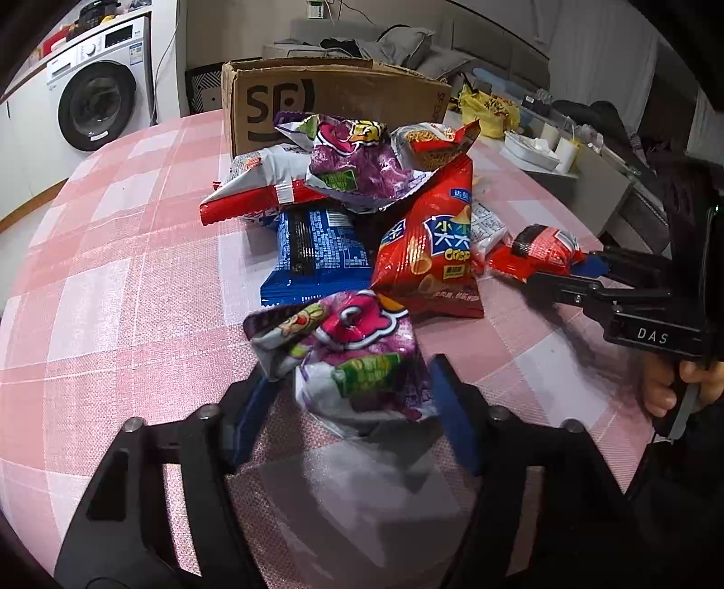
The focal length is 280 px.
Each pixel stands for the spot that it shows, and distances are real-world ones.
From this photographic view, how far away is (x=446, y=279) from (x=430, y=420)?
77mm

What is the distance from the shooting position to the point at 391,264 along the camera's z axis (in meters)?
0.144

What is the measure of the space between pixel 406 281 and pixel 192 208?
201 millimetres

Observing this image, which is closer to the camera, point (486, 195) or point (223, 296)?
point (223, 296)

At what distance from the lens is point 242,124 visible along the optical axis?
0.607 ft

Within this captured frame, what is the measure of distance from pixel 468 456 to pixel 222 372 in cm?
12.5

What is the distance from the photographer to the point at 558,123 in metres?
1.394

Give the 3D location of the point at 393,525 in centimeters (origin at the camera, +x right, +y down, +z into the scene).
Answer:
(1.7, 11.0, 9.4)

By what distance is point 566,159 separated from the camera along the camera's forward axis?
1.030 m

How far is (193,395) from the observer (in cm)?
12.2

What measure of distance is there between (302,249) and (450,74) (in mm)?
2711

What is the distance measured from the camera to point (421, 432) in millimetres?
126

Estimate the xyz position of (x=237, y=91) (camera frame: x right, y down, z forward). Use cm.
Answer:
(-9.1, -15.0, 16.2)

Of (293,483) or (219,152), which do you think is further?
(219,152)

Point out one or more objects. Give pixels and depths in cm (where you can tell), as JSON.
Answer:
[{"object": "cardboard box", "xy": [335, 94], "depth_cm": 19.8}, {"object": "washing machine", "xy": [99, 91]}, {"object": "purple snack bag", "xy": [357, 357]}, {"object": "blue bag", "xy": [316, 253], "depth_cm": 15.2}, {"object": "pink checked table", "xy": [113, 290]}]

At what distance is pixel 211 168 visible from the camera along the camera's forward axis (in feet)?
0.873

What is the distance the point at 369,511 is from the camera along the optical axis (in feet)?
0.322
